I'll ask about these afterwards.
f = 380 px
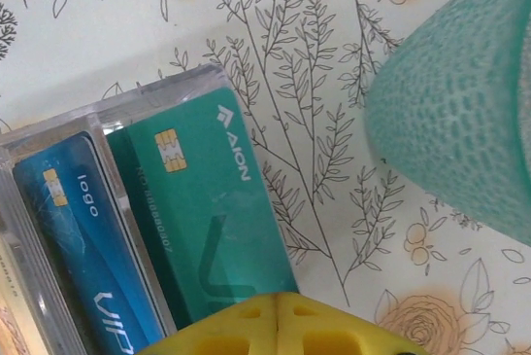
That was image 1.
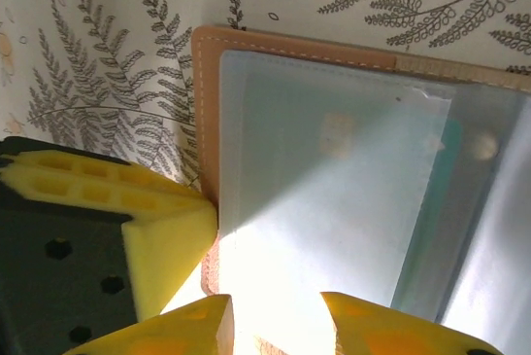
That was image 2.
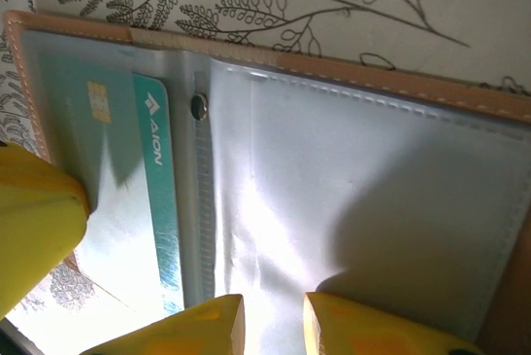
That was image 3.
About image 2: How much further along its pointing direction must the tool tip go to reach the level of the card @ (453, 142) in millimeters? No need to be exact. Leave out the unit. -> 10
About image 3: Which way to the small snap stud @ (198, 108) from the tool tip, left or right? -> left
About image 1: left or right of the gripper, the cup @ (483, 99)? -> right
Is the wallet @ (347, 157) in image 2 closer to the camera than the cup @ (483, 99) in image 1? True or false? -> False
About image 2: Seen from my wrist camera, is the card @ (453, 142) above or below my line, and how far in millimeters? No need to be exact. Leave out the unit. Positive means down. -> -41
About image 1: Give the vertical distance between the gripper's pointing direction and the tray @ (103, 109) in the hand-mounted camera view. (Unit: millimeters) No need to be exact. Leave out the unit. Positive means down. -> -45
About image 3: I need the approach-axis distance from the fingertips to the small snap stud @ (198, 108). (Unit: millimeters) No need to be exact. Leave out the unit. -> 19
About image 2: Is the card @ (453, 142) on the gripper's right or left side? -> right
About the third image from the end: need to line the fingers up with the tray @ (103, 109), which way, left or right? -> left
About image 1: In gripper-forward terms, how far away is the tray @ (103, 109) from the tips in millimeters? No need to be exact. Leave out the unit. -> 23
